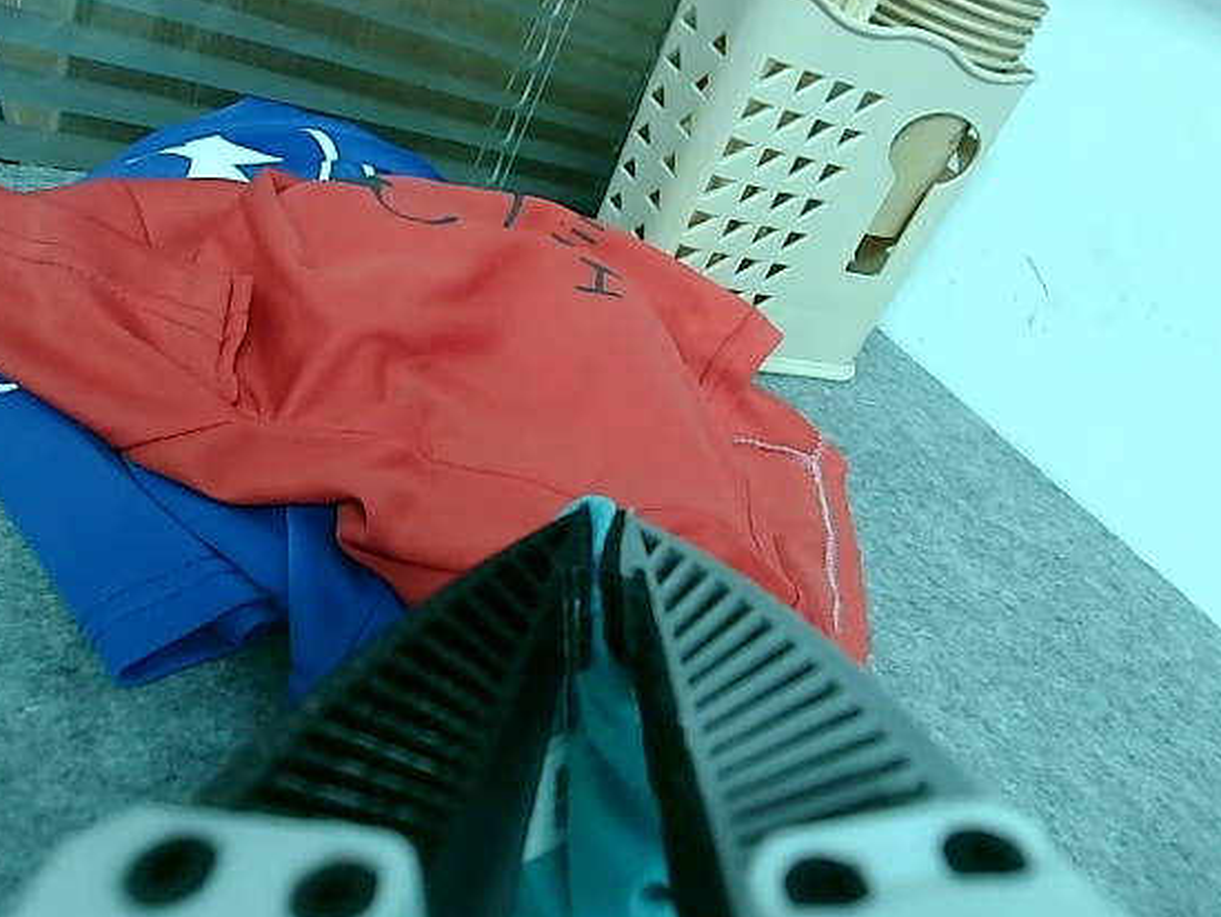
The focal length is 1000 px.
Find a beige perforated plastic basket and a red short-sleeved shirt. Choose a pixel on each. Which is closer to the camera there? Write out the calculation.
Beige perforated plastic basket: at (800, 145), depth ≈ 40.7 cm
Red short-sleeved shirt: at (422, 369), depth ≈ 27.2 cm
Comparison: 27.2 < 40.7
Closer: red short-sleeved shirt
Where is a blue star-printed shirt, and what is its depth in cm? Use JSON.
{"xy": [132, 556], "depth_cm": 21.3}
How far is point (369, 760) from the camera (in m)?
0.09
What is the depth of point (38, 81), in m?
0.37
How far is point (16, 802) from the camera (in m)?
0.18
